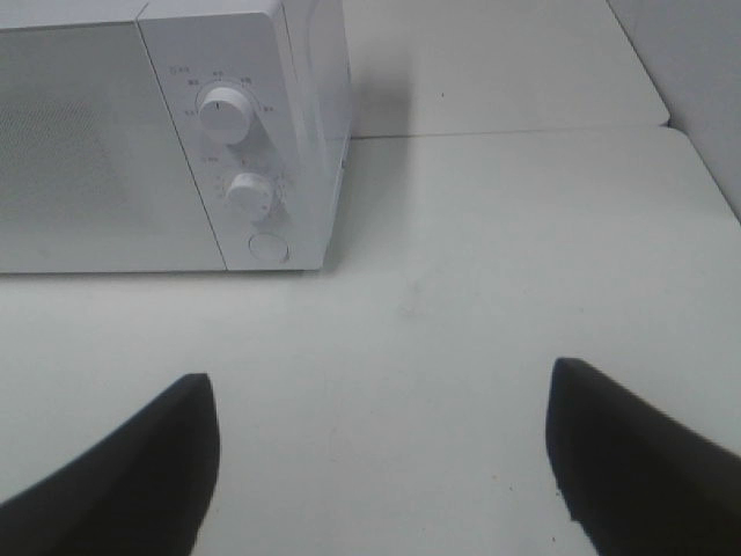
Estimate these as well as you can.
how far sideways is the microwave @ column 163, row 139 from the tool tip
Use a full sentence.

The arm's lateral step to align the jaws with the microwave @ column 163, row 139 is 154mm to the left.

What distance along the pointing axis separates the jaws from the microwave @ column 163, row 139? Use a full sentence.

To be level with the microwave @ column 163, row 139, the gripper must still advance 360mm.

